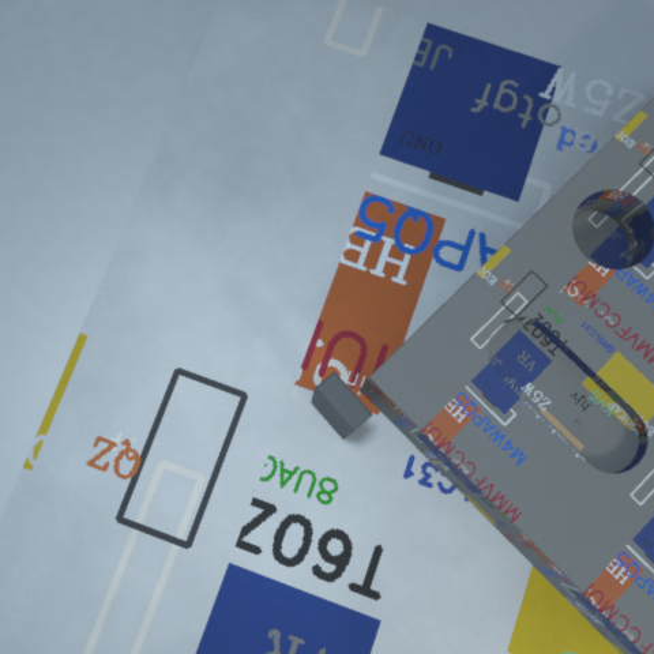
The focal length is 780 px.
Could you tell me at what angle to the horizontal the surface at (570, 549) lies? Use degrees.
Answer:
approximately 0 deg
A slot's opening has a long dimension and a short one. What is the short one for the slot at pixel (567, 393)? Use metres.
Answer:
approximately 0.027 meters
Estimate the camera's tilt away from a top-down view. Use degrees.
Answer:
approximately 11 deg
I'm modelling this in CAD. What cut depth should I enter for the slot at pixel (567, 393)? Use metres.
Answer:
approximately 0.008 meters
